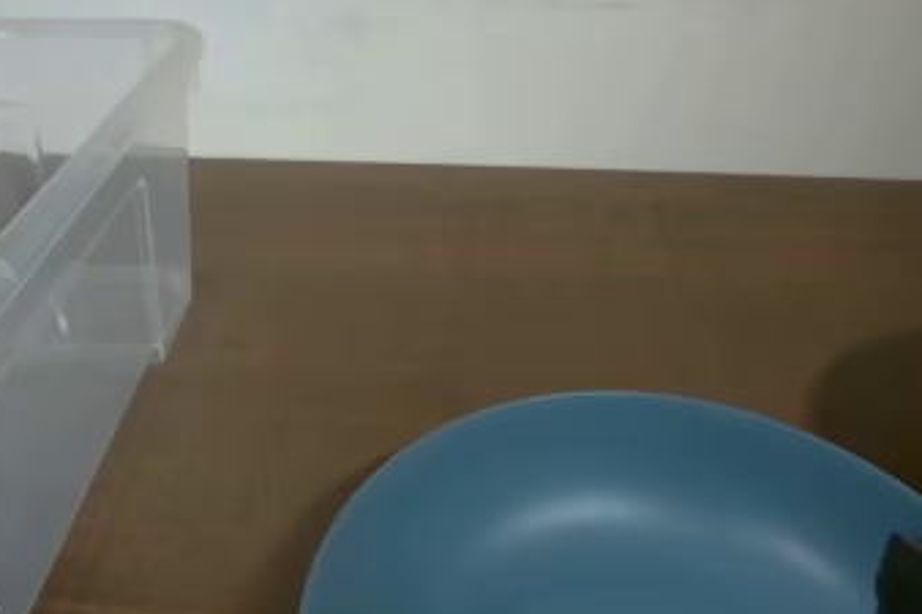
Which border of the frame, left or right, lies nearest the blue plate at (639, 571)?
right
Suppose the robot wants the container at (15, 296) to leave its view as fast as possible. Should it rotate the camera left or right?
right
